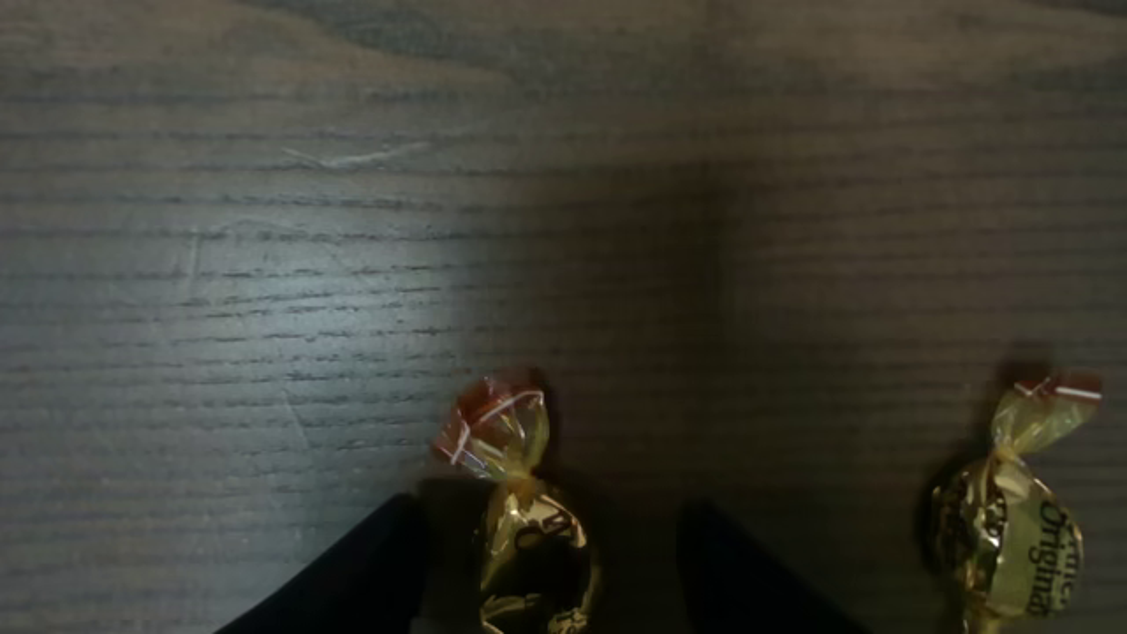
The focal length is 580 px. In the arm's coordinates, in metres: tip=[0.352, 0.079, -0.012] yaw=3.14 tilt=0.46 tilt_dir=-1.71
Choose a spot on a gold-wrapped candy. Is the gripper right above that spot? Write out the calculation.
Gold-wrapped candy: at (525, 527)
Going straight down, the gripper lands at: (562, 499)
Gap right in the picture: about -0.006 m
Gap up in the picture: about 0.001 m
Picture right, in the arm's axes = (cos(yaw), sin(yaw)) = (cos(3.14), sin(3.14)) = (-1.000, 0.002)
Picture up, in the arm's axes = (-sin(yaw), cos(yaw)) = (-0.002, -1.000)
Move = gap right * picture right + gap up * picture up = -0.006 * (-1.000, 0.002) + 0.001 * (-0.002, -1.000) = (0.006, -0.001) m
Target = tip + move = (0.352, 0.079) + (0.006, -0.001) = (0.358, 0.078) m
Length of the move = sqrt(0.006^2 + (-0.001)^2) = 0.006 m
Lined up (within 0.02 m)? 0.006 < 0.02, so yes
